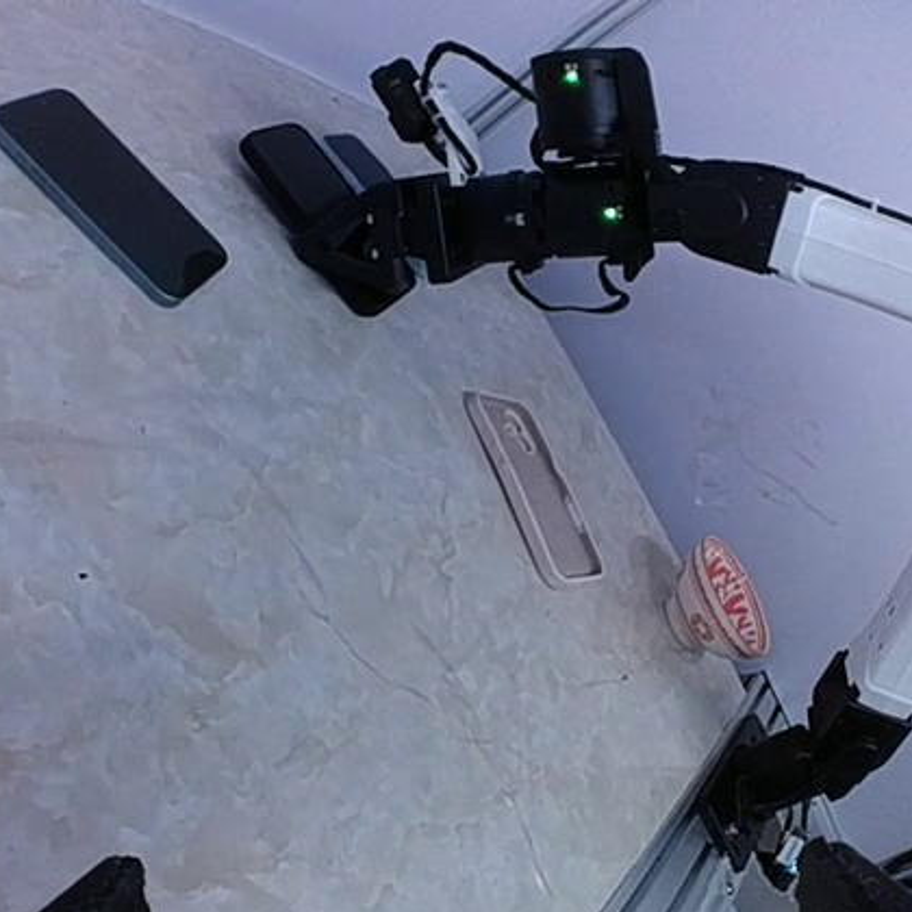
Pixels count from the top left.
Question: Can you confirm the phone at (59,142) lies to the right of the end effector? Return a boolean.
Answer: false

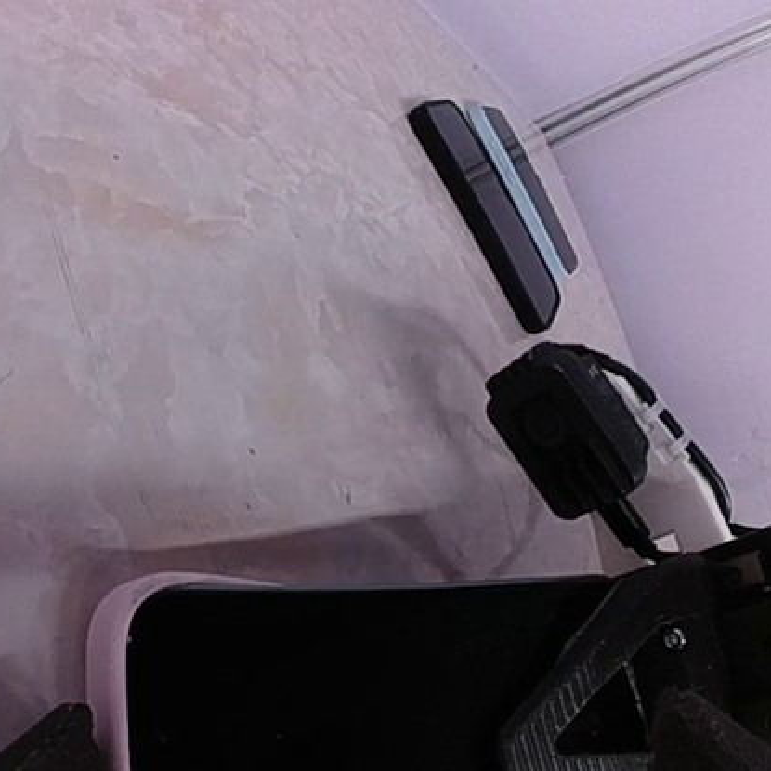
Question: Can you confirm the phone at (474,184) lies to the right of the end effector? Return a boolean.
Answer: true

